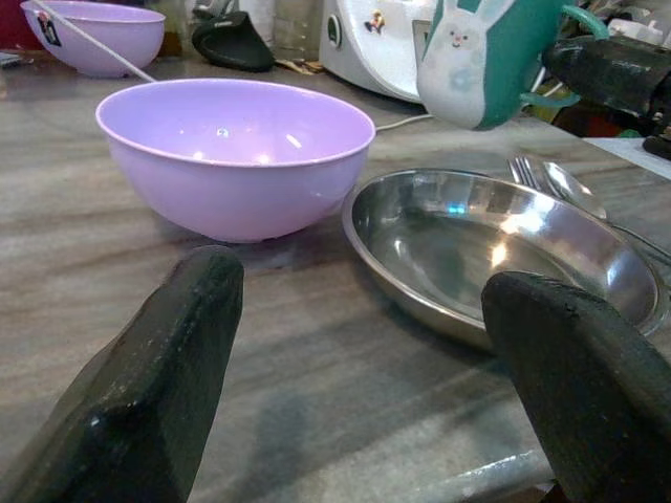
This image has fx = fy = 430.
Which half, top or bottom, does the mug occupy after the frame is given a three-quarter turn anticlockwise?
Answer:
bottom
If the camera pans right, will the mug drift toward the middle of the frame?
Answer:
yes
